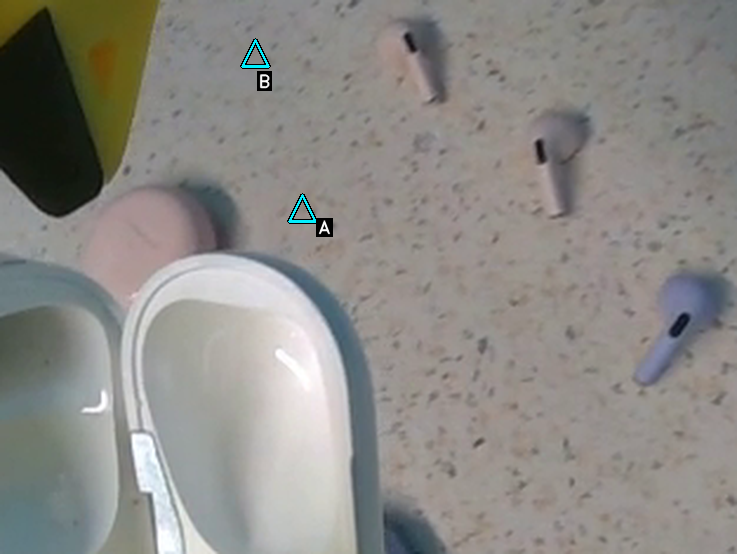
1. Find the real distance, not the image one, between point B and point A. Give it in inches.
They're about 2.7 inches apart.
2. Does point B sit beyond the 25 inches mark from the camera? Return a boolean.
false
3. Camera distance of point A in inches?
About 12.5 inches.
